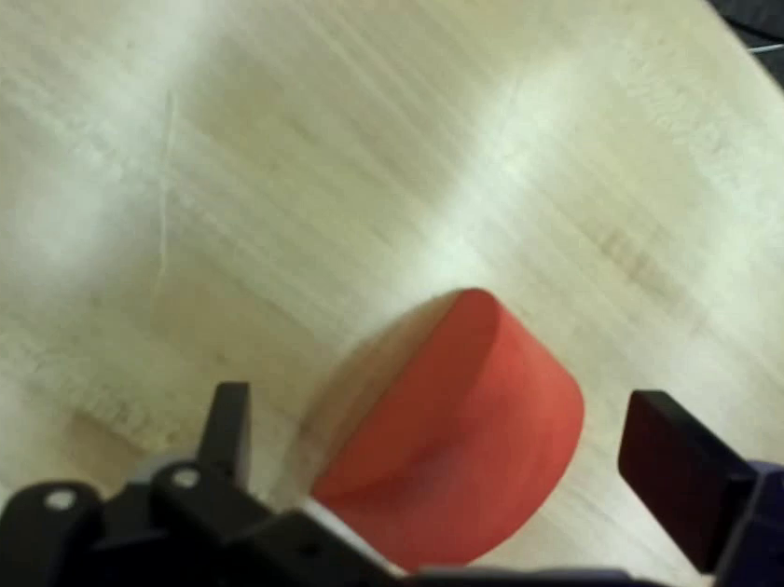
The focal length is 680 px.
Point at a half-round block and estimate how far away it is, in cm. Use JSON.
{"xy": [477, 439], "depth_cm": 18.0}
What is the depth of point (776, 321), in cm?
25.6
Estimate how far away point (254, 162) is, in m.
0.195
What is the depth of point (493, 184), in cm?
21.9
